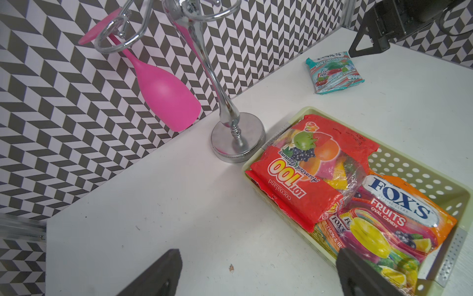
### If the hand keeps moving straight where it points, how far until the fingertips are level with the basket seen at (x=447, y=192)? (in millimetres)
144 millimetres

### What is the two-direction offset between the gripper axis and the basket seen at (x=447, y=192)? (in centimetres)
30.4 centimetres to the right, then 7.0 centimetres down

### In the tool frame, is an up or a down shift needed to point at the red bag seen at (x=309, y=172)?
down

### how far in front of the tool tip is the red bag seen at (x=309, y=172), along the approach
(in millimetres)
156 millimetres

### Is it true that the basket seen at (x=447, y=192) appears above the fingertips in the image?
yes

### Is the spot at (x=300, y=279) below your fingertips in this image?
yes

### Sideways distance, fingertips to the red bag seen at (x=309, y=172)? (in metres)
0.090 metres to the right

